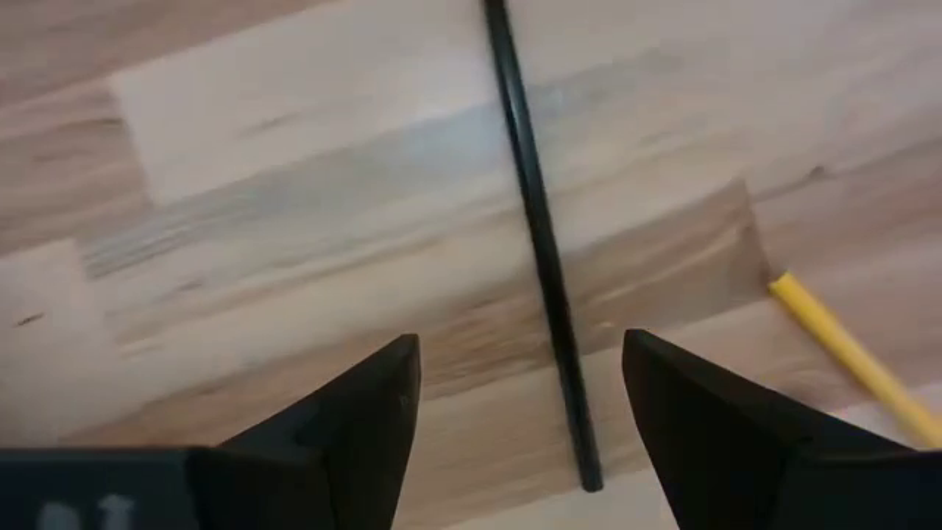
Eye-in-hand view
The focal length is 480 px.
Along the direction of approach, how far does the yellow pencil located at (x=819, y=321) lie ahead of the tips? Answer in centimeters. Digits only.
Answer: 4.0
For the yellow pencil located at (x=819, y=321), what's the left/right correction for the gripper? Answer in centimeters.
Answer: right 10.0
